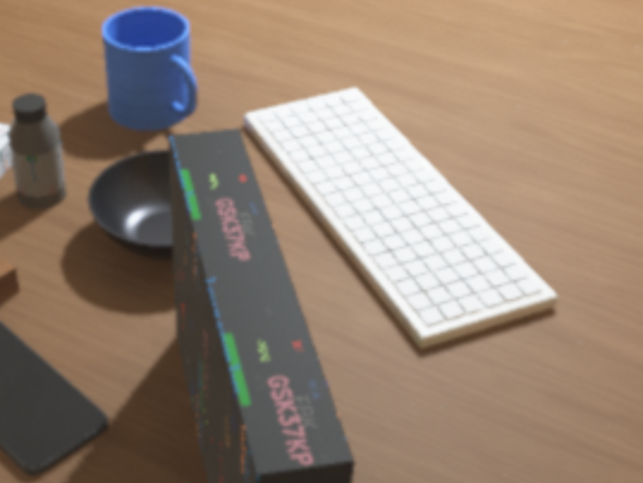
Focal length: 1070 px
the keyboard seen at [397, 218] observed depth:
990 mm.
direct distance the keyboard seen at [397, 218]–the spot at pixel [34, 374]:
361 mm.
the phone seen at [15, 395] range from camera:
801 mm.
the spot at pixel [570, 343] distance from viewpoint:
898 mm.
